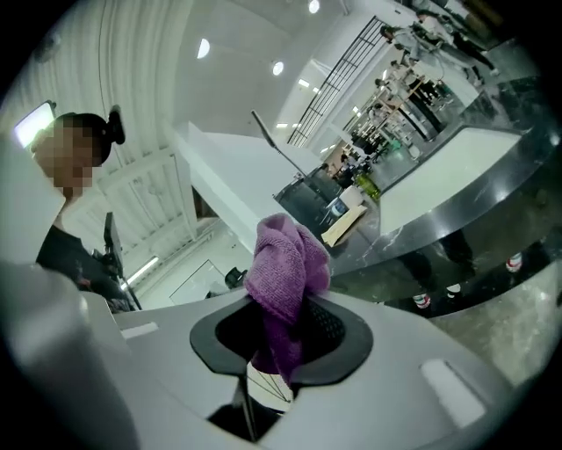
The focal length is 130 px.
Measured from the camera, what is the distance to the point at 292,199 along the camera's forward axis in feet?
4.620

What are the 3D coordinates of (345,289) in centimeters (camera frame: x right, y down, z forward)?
(18.3, 19.8, 34.3)

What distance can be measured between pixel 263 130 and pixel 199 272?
9.421 feet

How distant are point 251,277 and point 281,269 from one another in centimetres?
2.2

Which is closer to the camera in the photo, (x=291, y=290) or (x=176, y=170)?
(x=291, y=290)

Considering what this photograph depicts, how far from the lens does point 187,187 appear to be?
6.325 feet

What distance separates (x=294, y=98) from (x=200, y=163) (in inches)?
239.04

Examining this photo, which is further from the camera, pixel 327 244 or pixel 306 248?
pixel 327 244

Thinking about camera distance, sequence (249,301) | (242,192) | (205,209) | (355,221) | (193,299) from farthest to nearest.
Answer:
(205,209)
(193,299)
(242,192)
(355,221)
(249,301)

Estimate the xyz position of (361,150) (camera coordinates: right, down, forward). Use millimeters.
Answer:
(2722, -2462, 3917)

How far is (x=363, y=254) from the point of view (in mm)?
301

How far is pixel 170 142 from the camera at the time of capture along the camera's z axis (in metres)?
1.119

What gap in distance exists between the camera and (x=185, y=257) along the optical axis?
319.5cm

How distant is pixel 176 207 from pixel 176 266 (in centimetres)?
178.6

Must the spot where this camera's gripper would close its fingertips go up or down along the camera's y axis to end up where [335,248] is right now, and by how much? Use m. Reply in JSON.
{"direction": "down", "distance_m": 0.046}

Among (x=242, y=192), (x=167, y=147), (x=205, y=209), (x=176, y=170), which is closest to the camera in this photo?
(x=242, y=192)

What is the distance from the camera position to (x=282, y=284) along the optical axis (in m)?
0.081

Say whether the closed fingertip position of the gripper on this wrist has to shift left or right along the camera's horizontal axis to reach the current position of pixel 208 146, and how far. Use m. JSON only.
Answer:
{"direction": "left", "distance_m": 0.677}

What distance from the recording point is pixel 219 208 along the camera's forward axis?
1.782 meters

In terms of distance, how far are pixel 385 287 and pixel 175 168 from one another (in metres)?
2.322

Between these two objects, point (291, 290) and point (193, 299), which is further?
point (193, 299)

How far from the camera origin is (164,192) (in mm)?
1796

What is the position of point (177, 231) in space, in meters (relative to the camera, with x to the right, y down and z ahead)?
(-2.596, 0.245, 2.796)

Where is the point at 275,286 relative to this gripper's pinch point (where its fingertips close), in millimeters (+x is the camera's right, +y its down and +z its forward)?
(2, -11, -26)

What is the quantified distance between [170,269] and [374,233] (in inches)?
170.48

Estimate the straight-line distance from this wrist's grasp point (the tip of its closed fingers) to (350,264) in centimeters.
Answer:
28.6

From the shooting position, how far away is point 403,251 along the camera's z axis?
195 mm
